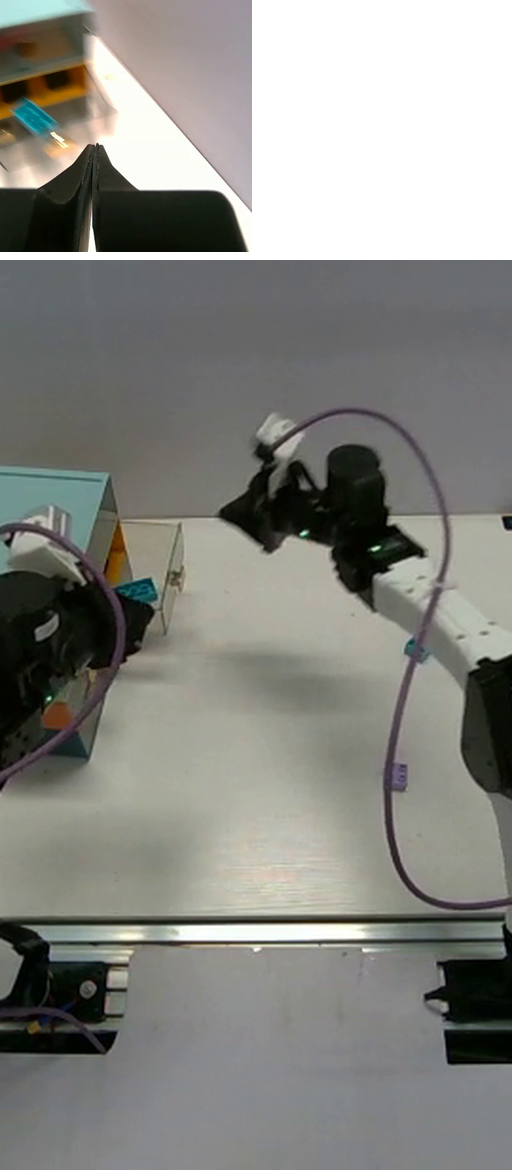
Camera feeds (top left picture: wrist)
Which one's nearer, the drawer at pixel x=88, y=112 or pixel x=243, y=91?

pixel x=243, y=91

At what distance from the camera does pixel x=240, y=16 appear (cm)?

28.5 cm

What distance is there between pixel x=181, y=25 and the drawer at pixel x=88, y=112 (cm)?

23.6 cm

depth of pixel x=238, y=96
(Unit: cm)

33.6 cm

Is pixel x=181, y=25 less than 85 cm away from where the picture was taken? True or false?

true

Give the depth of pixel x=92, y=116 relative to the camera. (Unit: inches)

18.6 in

